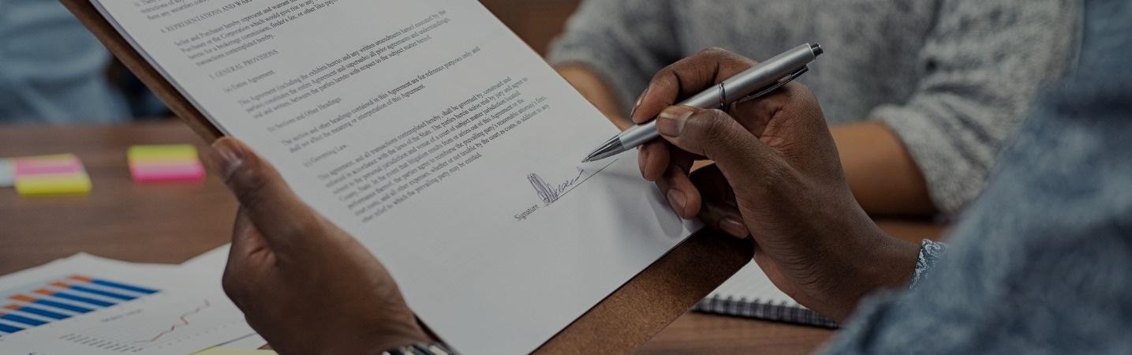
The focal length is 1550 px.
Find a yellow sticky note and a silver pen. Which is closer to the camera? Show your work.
Yellow sticky note: pixel (54, 184), depth ≈ 117.4 cm
Silver pen: pixel (722, 95), depth ≈ 82.4 cm
Comparison: 82.4 < 117.4
Closer to the camera: silver pen
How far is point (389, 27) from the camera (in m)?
0.804
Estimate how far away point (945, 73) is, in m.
1.197
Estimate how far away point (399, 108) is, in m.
0.769
